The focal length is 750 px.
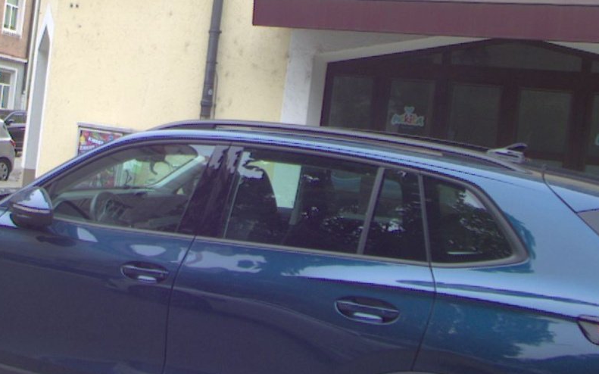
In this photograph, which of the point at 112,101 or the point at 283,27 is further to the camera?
the point at 112,101

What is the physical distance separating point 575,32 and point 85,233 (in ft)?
16.5

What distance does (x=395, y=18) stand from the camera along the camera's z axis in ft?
24.1

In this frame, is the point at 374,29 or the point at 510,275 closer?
the point at 510,275

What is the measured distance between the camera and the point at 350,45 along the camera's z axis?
8289 mm

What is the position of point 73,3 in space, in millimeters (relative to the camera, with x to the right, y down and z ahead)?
(-2967, -2333, 9433)

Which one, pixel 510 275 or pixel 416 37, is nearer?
pixel 510 275

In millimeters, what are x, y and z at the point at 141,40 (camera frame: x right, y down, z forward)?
(-1968, -1761, 9116)

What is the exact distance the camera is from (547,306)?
9.05ft

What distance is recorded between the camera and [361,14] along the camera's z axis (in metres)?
7.44

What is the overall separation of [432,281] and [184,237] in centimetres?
103

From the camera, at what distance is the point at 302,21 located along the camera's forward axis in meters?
7.64

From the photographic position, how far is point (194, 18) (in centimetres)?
890

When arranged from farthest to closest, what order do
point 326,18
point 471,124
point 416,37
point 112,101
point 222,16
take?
point 471,124, point 112,101, point 222,16, point 416,37, point 326,18

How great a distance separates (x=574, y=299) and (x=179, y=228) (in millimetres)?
1475

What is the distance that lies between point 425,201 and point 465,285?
354mm

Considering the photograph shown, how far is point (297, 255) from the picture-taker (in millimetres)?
3064

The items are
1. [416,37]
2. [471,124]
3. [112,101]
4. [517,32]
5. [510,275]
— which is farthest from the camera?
[471,124]

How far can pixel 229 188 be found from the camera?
325 cm

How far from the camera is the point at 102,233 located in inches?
133

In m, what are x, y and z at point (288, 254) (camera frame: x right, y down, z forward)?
(-0.05, 0.26, 3.09)

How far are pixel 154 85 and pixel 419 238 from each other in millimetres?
6609

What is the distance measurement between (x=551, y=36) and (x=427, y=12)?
1055 millimetres
